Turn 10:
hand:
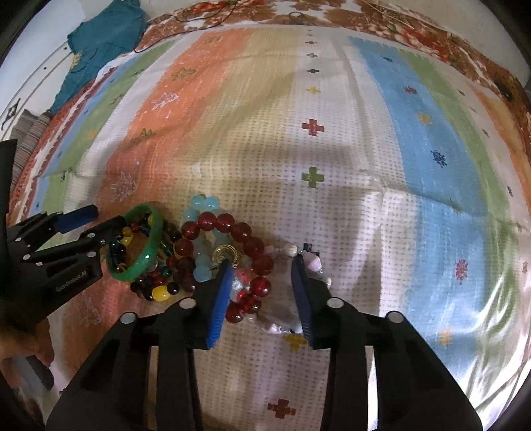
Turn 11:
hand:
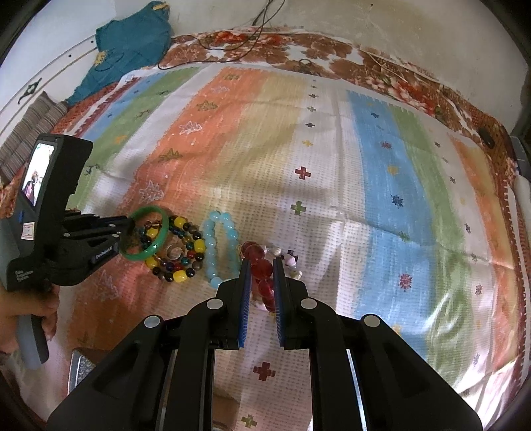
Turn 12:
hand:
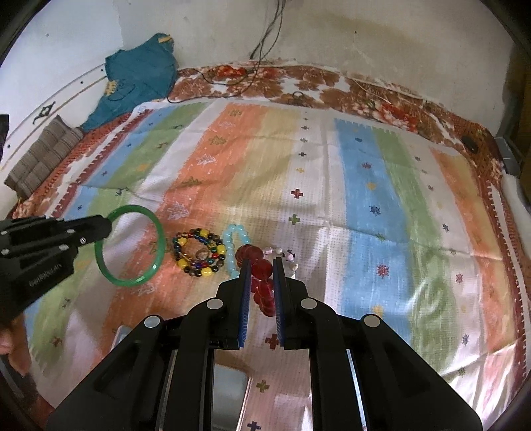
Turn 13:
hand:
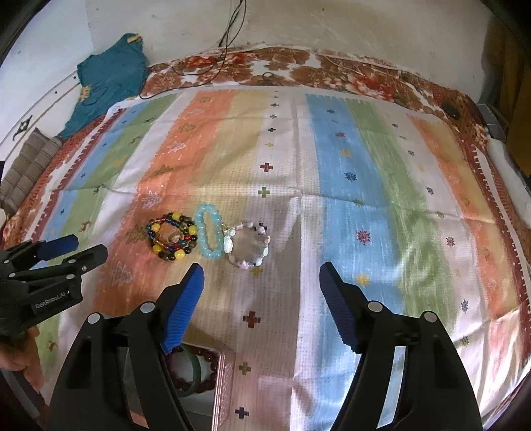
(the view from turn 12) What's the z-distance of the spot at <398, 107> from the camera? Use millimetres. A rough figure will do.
554 mm
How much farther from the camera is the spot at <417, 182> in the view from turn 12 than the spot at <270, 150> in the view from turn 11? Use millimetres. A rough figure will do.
101 mm
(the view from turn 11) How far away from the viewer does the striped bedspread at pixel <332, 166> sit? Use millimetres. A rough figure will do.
260 mm
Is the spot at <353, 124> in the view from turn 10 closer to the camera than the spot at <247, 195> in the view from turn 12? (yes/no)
yes
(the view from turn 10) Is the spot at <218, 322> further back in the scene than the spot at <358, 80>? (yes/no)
no
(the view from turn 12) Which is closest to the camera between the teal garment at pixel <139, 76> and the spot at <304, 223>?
the spot at <304, 223>
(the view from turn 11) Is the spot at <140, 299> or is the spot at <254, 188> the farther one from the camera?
the spot at <254, 188>
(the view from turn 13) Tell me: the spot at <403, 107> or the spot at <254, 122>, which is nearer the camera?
the spot at <254, 122>
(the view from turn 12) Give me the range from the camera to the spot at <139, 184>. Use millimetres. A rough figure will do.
349 mm
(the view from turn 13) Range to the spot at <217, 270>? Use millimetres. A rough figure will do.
239 mm
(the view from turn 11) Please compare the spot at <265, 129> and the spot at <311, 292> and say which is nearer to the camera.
the spot at <311, 292>
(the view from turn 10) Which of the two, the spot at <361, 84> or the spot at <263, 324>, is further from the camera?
the spot at <361, 84>
